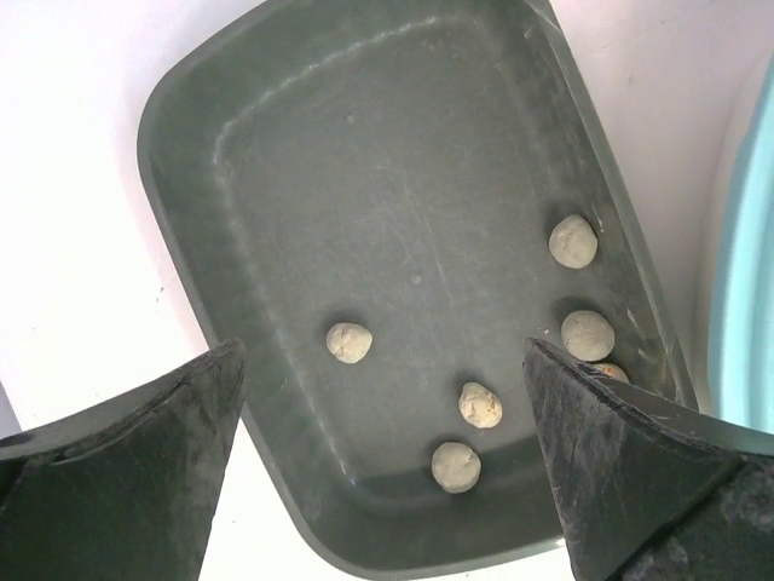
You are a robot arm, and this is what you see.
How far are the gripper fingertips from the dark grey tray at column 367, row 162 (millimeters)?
That's about 206 mm.
